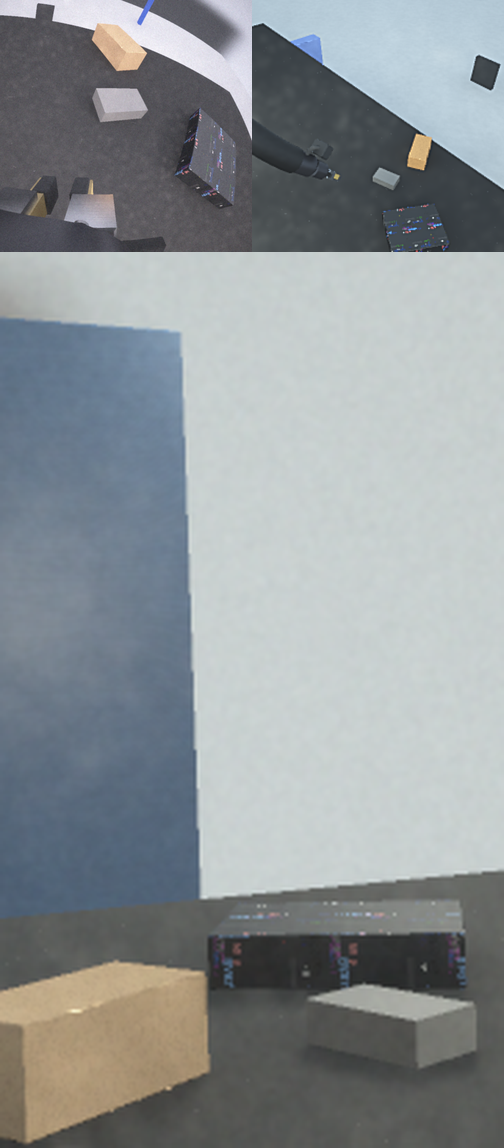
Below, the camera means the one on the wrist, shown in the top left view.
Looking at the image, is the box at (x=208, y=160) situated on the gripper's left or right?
Right
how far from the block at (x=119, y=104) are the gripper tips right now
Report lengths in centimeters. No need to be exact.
~16 cm
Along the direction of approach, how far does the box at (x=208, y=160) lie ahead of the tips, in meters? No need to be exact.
~0.12 m
